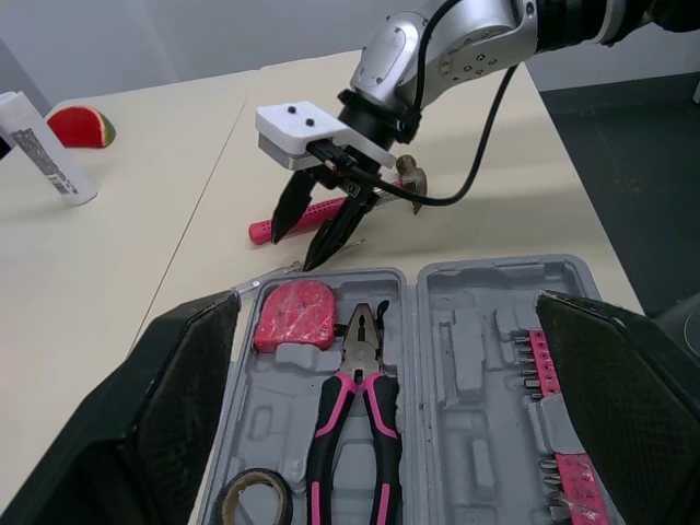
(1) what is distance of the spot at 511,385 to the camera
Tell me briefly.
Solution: The camera sees the spot at 511,385 at a depth of 26.3 cm.
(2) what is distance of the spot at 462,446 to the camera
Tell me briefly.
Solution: The camera sees the spot at 462,446 at a depth of 24.1 cm.
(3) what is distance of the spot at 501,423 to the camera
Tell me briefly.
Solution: The camera sees the spot at 501,423 at a depth of 25.0 cm.
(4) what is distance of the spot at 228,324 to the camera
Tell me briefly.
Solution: The camera sees the spot at 228,324 at a depth of 9.2 cm.
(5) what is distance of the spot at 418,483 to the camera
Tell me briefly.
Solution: The camera sees the spot at 418,483 at a depth of 22.6 cm.
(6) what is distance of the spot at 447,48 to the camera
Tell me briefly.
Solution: The camera sees the spot at 447,48 at a depth of 28.0 cm.
